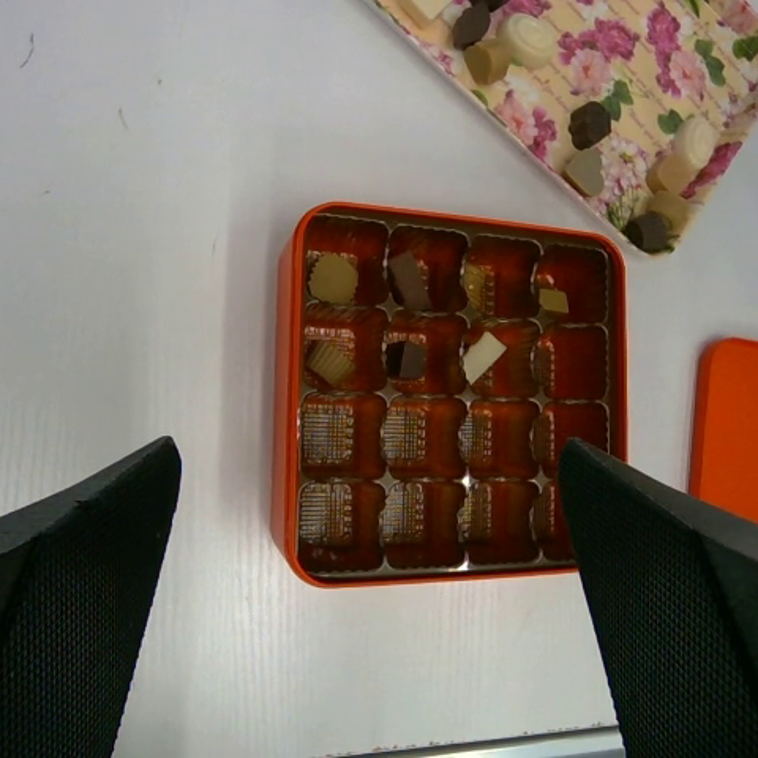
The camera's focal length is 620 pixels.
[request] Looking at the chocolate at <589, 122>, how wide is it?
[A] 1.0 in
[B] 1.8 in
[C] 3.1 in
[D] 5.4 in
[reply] [A] 1.0 in
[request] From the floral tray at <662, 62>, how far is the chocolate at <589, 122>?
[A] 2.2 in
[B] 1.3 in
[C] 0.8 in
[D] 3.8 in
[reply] [D] 3.8 in
